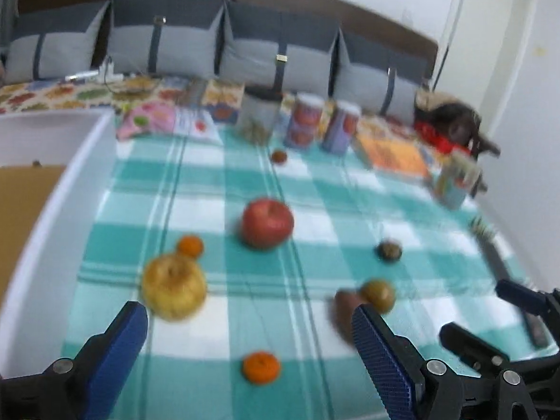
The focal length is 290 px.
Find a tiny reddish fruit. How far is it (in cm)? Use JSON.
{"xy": [279, 156], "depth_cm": 56.3}
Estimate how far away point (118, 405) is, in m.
0.205
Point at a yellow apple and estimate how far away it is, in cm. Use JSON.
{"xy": [175, 286], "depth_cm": 26.1}
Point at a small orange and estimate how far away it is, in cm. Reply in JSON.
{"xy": [190, 245], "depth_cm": 34.2}
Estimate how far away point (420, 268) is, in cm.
41.6
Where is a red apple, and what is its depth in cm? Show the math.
Location: (268, 223)
Edges: (241, 218), (293, 231)
Span in pixels = √((293 - 241)² + (231 - 218)²) = 54 px
Actual span ≈ 6.6 cm
Distance from the camera = focal length × actual span / span in pixels = 290 × 6.6 / 54 = 35.4 cm
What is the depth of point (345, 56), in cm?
128.5
